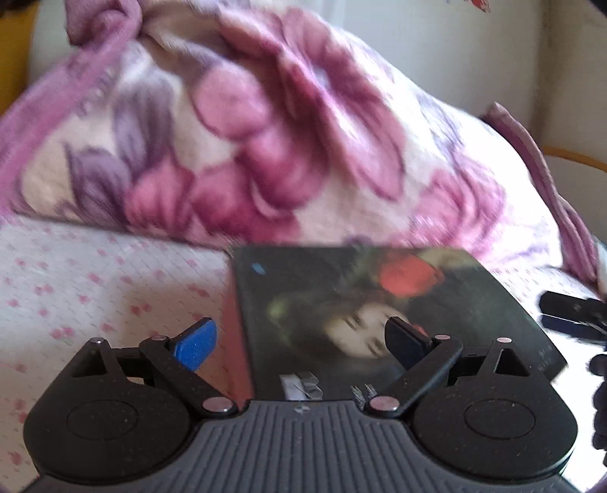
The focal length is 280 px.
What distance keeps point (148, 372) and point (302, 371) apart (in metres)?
0.085

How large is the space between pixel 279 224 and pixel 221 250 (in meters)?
0.100

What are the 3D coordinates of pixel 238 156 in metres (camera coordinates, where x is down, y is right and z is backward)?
(-0.129, -0.084, -0.358)

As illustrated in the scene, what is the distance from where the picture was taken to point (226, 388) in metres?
0.228

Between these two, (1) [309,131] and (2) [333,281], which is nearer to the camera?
(2) [333,281]

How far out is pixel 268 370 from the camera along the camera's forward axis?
5.49 inches

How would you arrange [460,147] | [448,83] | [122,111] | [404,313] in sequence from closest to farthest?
[404,313]
[122,111]
[460,147]
[448,83]

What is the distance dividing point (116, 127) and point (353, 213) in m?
0.379

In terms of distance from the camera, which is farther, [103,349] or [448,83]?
[448,83]

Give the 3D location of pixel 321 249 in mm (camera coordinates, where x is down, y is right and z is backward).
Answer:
(-3, 19, -253)

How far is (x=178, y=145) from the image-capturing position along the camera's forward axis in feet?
1.133

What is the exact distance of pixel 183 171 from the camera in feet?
1.171

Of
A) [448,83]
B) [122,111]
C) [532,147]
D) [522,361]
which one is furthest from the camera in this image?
[448,83]

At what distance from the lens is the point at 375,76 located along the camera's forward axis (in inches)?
15.42

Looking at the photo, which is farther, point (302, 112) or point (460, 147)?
point (460, 147)

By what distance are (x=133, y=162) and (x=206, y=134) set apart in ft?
0.383

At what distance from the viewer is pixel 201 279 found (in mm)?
349

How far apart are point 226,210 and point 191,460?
0.361 meters

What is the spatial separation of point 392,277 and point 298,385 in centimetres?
13.7

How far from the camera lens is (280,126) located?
0.362m

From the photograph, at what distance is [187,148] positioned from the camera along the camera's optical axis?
0.346m

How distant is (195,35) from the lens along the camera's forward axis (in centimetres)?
34.0

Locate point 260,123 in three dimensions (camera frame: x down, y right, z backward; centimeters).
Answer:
(-17.5, -5.5, -35.4)
